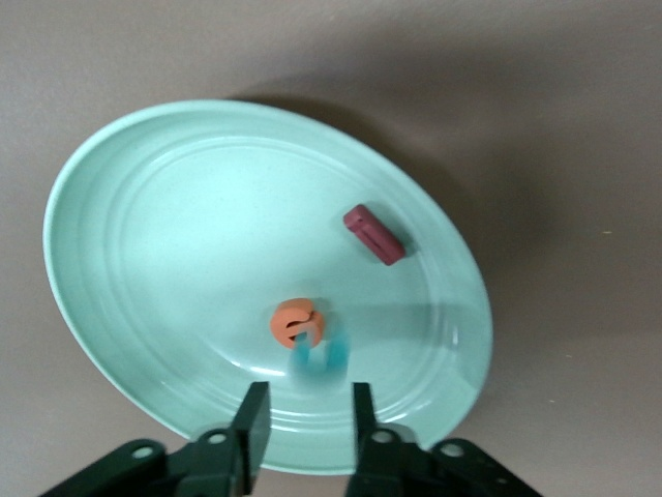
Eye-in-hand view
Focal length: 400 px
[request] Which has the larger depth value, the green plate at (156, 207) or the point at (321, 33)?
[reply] The green plate at (156, 207).
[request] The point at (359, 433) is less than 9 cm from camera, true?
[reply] No.
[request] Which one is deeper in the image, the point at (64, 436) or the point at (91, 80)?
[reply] The point at (64, 436).
